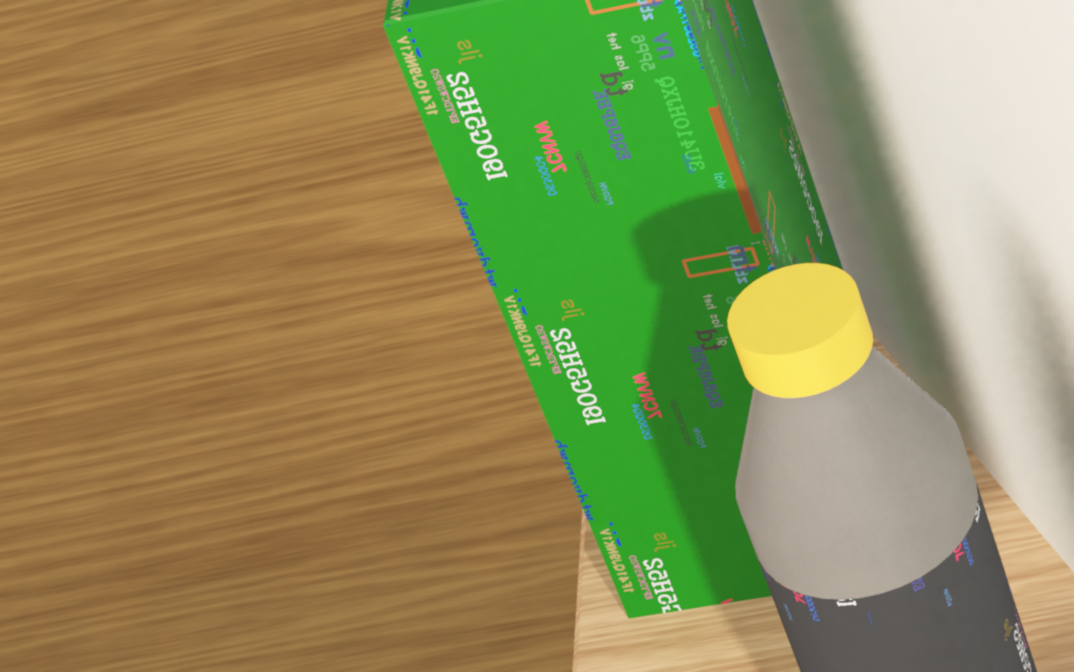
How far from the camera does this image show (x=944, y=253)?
94.5cm

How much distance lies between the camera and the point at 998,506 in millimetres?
1009

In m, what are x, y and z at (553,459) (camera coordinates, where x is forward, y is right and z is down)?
(2.171, 0.009, 0.070)

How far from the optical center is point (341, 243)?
7.835ft

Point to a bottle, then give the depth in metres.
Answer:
(862, 494), 0.845 metres

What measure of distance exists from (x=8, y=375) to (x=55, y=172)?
0.205 meters

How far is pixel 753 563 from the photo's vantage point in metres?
1.000

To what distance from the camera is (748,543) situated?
3.268ft

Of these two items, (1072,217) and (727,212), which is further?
(727,212)

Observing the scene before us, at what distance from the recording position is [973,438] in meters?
1.018

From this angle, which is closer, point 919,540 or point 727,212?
point 919,540

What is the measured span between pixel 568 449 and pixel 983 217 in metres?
0.144

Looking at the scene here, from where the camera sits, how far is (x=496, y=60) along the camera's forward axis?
89.7cm

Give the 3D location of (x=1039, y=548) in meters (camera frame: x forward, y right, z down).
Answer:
(0.992, 0.132, 0.056)

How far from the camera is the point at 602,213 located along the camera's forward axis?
3.036ft

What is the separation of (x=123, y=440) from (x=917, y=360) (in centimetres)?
131.9

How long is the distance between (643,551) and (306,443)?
1259 mm

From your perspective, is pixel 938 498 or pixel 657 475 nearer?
pixel 938 498
